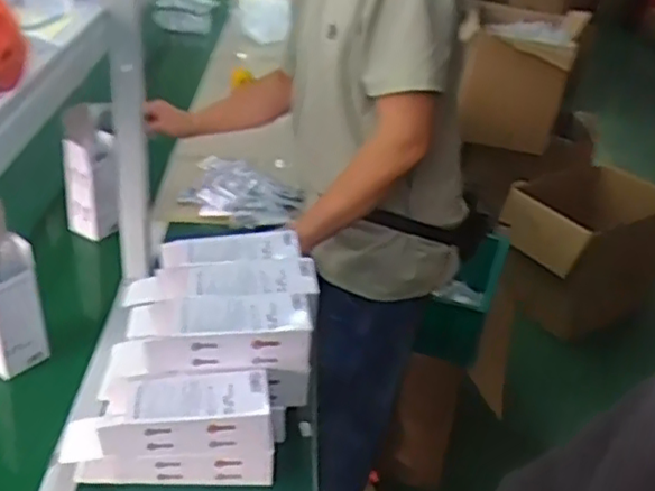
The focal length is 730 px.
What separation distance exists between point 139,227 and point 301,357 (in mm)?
474

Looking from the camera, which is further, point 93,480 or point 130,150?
point 130,150

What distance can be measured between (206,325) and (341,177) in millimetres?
437

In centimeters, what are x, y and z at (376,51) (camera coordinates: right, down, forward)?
(6.6, -26.3, 98.4)

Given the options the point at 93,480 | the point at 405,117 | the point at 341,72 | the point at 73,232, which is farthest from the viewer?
the point at 73,232

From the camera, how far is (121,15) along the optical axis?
995 millimetres

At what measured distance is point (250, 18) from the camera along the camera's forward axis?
2.463 meters

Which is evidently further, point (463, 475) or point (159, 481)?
point (463, 475)

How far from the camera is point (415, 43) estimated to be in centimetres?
96.5

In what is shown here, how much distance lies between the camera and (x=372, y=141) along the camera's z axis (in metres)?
1.058

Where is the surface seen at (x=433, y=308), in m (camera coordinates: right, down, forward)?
(0.221, 0.132, 1.525)

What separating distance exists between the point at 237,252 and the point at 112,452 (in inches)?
11.59

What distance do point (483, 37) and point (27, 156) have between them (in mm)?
1283

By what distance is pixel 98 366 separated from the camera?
99.2cm

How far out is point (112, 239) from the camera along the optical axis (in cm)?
132.9

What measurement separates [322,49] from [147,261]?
17.93 inches

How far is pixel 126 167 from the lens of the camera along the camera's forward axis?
3.759 ft

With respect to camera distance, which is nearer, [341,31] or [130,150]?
[341,31]

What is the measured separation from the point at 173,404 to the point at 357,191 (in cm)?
50.1

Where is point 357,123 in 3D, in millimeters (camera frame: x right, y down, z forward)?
(45, -183, 1097)

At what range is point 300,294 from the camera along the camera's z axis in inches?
34.66

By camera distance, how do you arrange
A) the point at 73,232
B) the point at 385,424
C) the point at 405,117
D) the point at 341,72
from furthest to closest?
the point at 385,424 > the point at 73,232 > the point at 341,72 > the point at 405,117

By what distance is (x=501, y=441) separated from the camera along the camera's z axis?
5.618 feet
